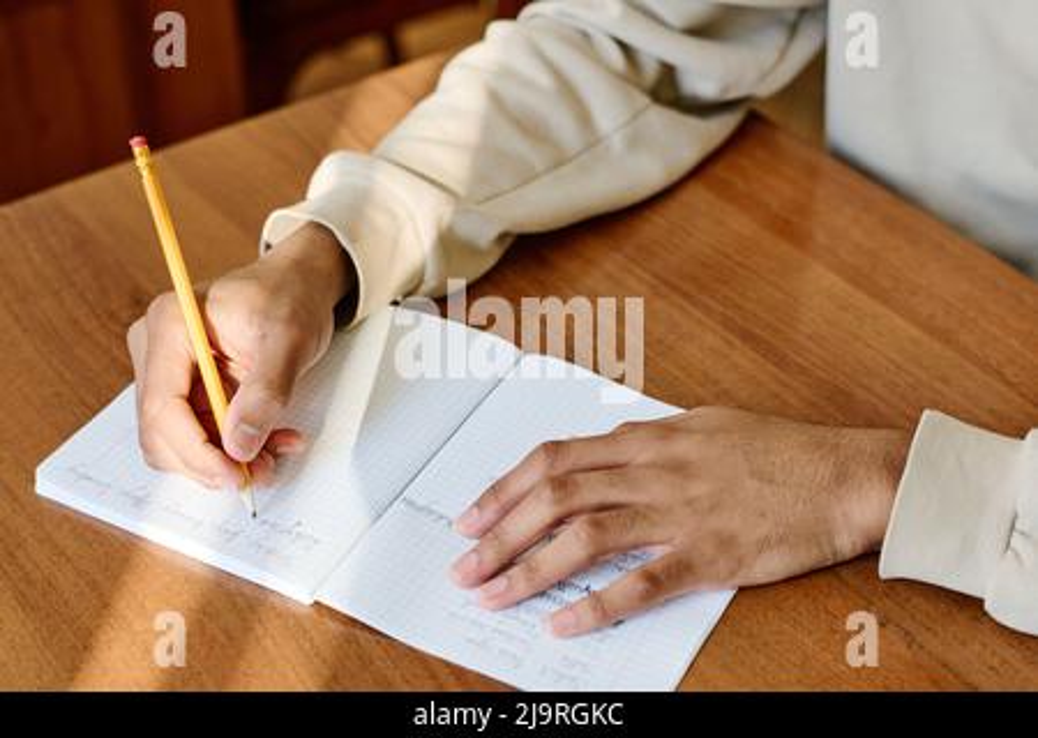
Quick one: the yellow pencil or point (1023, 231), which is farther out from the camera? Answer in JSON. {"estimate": "point (1023, 231)"}
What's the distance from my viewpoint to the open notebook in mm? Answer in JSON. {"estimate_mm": 977}
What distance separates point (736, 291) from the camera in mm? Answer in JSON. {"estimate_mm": 1090}
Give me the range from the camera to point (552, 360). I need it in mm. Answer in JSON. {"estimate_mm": 1046}
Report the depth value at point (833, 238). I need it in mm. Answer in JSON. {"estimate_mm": 1123}
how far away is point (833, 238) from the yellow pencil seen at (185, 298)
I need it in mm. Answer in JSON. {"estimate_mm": 340}
